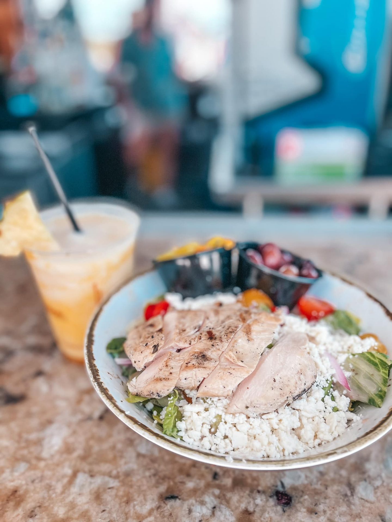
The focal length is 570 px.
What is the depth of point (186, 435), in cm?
34.3
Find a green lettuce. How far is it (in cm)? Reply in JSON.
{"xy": [172, 416], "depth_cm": 35.0}
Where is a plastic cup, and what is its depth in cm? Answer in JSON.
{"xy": [81, 275], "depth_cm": 42.7}
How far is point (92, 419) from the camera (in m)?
0.399
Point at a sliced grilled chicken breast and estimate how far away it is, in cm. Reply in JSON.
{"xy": [192, 355], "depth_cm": 36.5}
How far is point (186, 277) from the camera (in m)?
0.464
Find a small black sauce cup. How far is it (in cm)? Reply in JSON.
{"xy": [272, 279], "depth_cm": 44.7}
